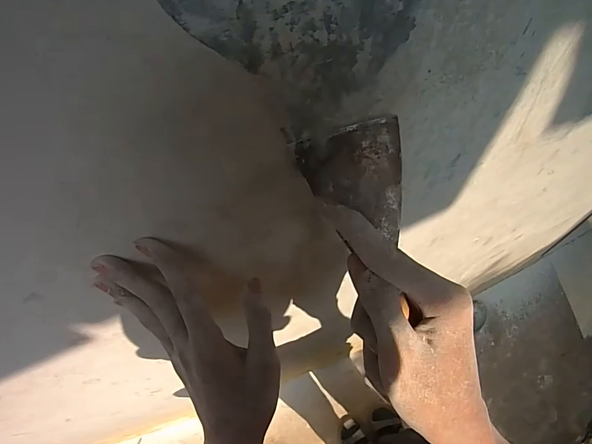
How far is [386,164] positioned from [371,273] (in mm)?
57

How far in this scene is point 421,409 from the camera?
0.19 metres

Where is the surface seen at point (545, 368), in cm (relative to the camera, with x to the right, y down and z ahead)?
(102.1, 53.8, 132.4)

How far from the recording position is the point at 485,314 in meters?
1.41

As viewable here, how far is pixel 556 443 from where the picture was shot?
3.858ft

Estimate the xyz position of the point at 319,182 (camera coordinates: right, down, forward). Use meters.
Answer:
(0.012, -0.020, 0.203)

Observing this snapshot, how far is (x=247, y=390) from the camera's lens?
25.3cm

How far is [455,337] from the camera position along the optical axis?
0.19m

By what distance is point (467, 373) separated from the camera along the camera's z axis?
18.8 centimetres

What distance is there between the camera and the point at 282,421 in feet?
4.67

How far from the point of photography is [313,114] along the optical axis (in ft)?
0.61

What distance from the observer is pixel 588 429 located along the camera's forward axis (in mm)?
1148

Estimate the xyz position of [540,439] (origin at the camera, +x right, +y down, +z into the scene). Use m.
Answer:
(1.003, 0.810, 1.217)
